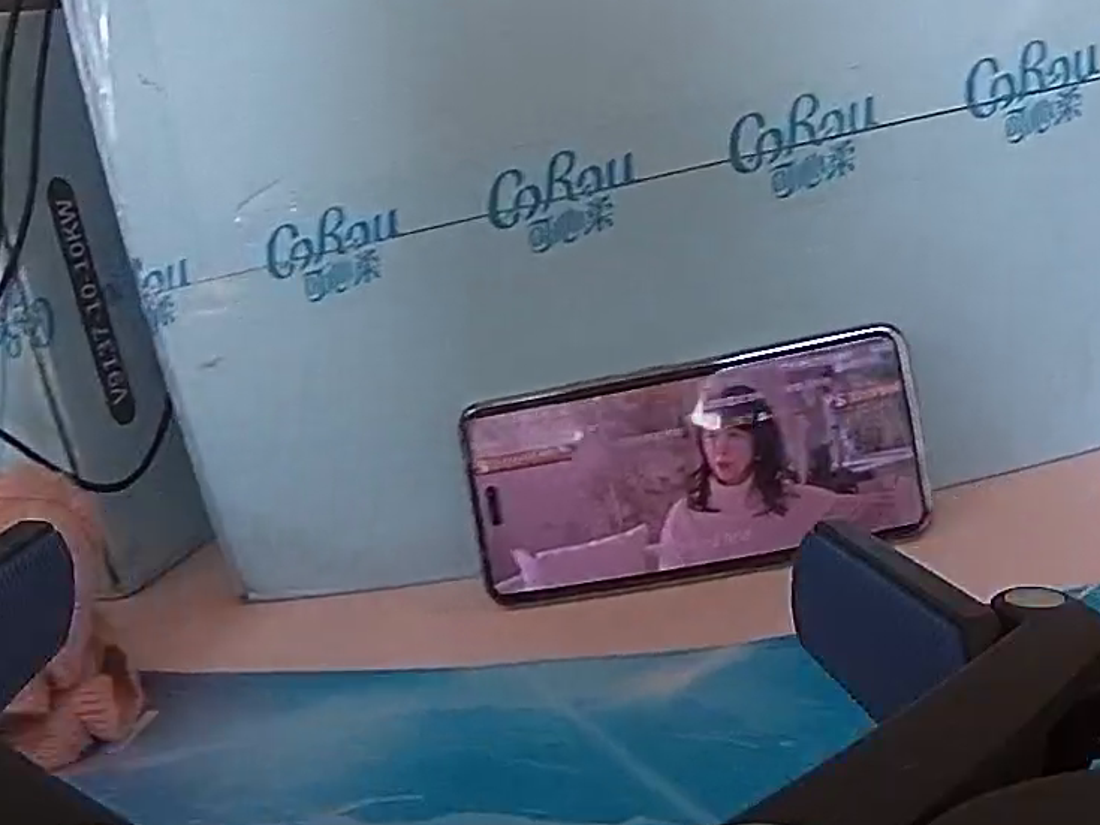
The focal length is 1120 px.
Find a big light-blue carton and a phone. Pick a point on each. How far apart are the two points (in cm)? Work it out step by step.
Big light-blue carton: pixel (925, 26), depth ≈ 35.8 cm
Phone: pixel (701, 466), depth ≈ 38.4 cm
Difference across the image ≈ 17.3 cm
Depth difference = 38.4 - 35.8 = 2.6 cm
Distance = sqrt(difference across the image^2 + depth difference^2) = sqrt(17.3^2 + 2.6^2) = 17.5 cm
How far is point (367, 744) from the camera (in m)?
0.325
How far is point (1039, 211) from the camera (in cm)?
35.9
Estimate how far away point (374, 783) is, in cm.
30.0
